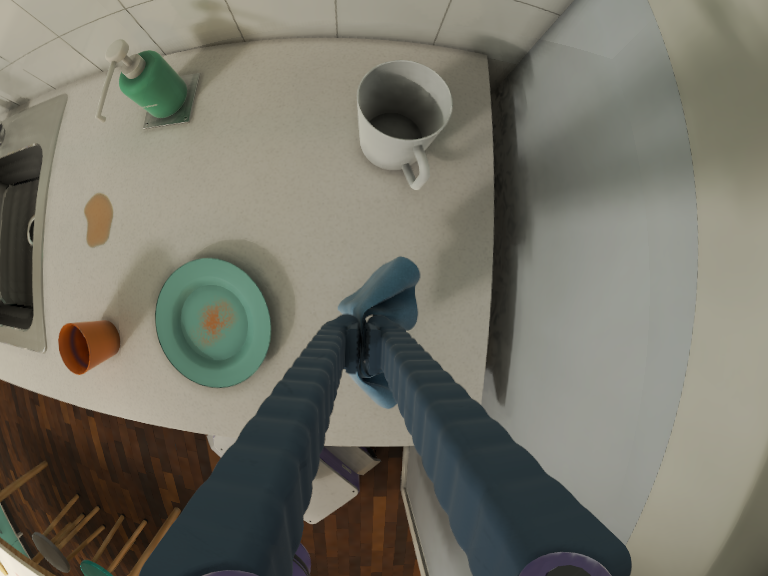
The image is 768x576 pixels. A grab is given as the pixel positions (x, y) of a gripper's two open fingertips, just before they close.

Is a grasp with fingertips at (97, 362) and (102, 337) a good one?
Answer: No

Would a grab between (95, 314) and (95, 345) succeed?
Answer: No

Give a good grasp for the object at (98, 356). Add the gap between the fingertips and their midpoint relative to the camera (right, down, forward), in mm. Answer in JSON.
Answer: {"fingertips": [[88, 311], [108, 366]], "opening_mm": 85, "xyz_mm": [-414, 74, 363]}

